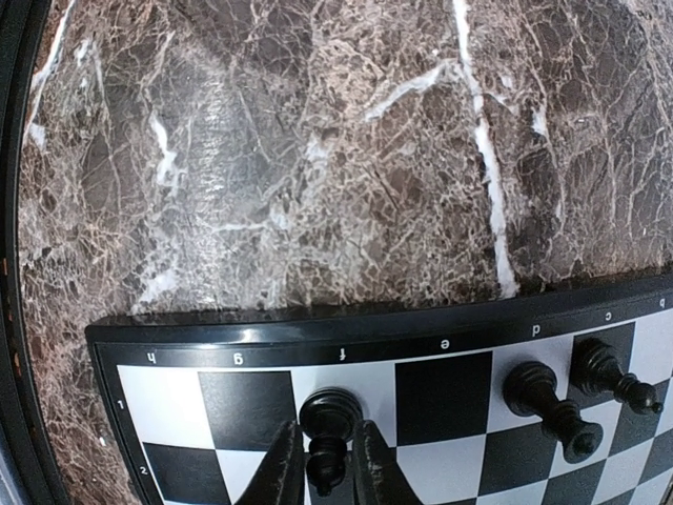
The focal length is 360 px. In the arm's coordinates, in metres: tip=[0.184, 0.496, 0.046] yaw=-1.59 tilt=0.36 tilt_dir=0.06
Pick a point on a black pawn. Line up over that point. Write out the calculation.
Black pawn: pixel (529, 388)
Where the gripper would land: (330, 390)
Error right in the picture ≈ 0.061 m
Error up in the picture ≈ 0.010 m
Picture right, in the arm's axes = (cos(yaw), sin(yaw)) = (cos(-1.59), sin(-1.59)) = (-0.019, -1.000)
Picture up, in the arm's axes = (-sin(yaw), cos(yaw)) = (1.000, -0.019)
Move = error right × picture right + error up × picture up = 0.061 × (-0.019, -1.000) + 0.010 × (1.000, -0.019) = (0.009, -0.061) m
New position = tip + move = (0.184, 0.496) + (0.009, -0.061) = (0.193, 0.435) m
Length of the move = √(0.009² + (-0.061)²) = 0.062 m
Lined up before moving (within 0.02 m)? 0.062 ≥ 0.02, so no
